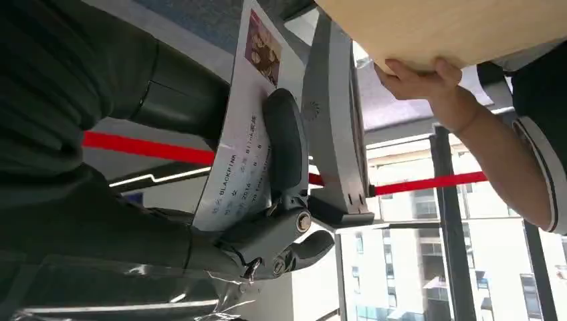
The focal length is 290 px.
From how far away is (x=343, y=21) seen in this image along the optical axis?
14.26 inches

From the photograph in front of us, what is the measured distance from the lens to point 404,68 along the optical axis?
474 mm

